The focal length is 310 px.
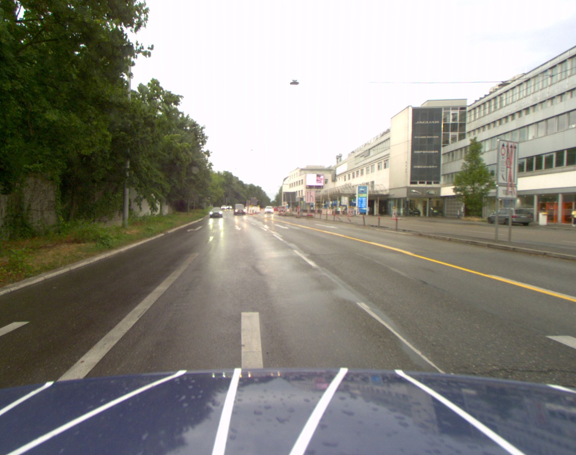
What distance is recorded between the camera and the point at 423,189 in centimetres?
5769

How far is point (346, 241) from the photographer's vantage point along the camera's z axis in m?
14.4

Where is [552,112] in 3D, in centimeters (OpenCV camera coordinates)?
(2565, -1150, 3526)

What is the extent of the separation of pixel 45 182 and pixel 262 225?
15.3m

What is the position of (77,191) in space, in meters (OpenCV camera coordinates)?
(-11.92, -2.02, 15.96)

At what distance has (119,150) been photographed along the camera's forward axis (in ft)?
48.9

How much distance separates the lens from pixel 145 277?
7.41 meters

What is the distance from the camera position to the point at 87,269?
8482 mm

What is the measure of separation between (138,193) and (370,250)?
20.5 meters

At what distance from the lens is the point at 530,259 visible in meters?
10.4

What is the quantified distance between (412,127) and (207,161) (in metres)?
36.4

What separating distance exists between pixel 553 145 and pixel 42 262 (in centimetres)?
4348

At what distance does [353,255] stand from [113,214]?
14.7 meters

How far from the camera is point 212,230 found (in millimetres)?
21339

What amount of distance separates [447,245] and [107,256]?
12686 millimetres

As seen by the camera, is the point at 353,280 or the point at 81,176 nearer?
the point at 353,280

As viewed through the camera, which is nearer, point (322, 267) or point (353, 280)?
point (353, 280)

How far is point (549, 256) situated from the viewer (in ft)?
33.6

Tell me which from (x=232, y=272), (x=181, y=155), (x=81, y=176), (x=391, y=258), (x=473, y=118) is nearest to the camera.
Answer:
(x=232, y=272)

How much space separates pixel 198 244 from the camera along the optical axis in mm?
13568

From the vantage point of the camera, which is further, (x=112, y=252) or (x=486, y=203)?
(x=486, y=203)

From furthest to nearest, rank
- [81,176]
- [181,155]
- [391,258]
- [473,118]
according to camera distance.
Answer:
[473,118] → [181,155] → [81,176] → [391,258]

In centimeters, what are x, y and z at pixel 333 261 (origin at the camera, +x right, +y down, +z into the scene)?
(121, 98, 958)
